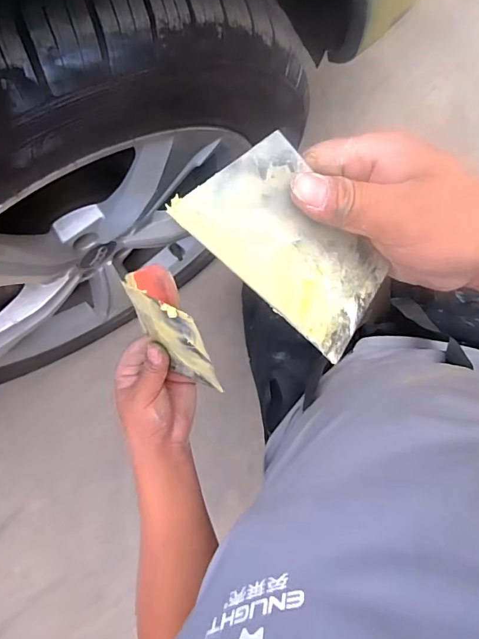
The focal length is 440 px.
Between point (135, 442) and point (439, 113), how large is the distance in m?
0.879

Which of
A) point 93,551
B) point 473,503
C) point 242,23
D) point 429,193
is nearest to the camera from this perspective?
point 429,193

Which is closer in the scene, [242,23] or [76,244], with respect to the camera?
[242,23]

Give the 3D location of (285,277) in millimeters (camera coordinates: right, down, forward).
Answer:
(25, -23, 237)

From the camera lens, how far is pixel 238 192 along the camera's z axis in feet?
0.719

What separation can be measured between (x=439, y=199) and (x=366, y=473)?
18.7 cm

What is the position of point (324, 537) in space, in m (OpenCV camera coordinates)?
(0.052, 0.133, 0.273)

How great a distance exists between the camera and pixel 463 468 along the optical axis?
277 millimetres

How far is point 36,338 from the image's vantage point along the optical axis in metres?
0.766

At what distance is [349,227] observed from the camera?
235 mm

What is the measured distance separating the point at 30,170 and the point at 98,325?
0.552 metres

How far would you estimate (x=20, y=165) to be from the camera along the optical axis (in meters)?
0.316

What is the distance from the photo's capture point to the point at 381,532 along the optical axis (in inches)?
10.14

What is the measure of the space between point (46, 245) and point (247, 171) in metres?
0.378

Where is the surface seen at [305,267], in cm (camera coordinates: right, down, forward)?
(3.7, -2.9, 24.4)

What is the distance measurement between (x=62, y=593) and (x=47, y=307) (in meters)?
0.838

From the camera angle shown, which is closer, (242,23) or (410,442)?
(410,442)

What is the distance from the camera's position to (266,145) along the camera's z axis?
0.225 meters

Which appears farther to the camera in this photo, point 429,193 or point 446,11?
point 446,11

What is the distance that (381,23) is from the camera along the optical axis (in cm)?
53.8

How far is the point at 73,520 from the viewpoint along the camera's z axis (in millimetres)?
1068

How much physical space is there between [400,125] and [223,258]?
86.6cm

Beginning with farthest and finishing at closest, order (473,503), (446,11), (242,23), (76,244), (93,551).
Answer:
(93,551) > (446,11) > (76,244) > (242,23) > (473,503)
